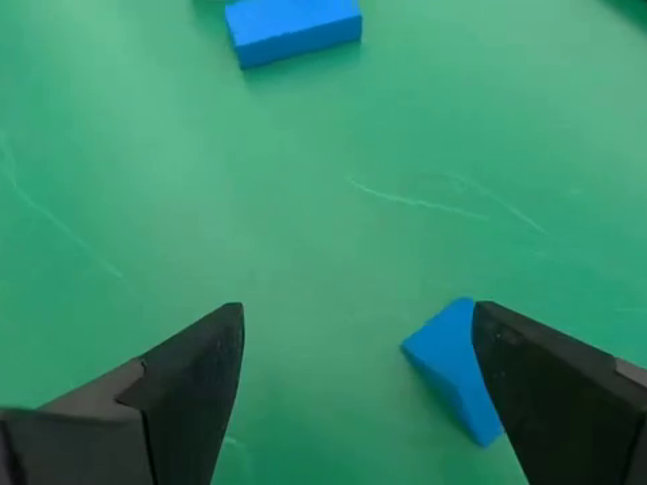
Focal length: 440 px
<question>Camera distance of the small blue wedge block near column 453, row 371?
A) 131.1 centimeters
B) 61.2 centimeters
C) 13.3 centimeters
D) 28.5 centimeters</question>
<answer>C</answer>
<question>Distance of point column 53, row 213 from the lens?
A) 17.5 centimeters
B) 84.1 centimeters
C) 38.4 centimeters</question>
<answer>A</answer>
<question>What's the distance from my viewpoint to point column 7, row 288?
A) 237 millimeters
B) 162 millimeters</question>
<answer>B</answer>
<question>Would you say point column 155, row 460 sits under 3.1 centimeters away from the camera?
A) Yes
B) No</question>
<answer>B</answer>
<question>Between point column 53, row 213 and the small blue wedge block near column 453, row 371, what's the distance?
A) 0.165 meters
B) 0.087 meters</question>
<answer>A</answer>
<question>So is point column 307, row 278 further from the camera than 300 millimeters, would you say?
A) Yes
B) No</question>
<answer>B</answer>
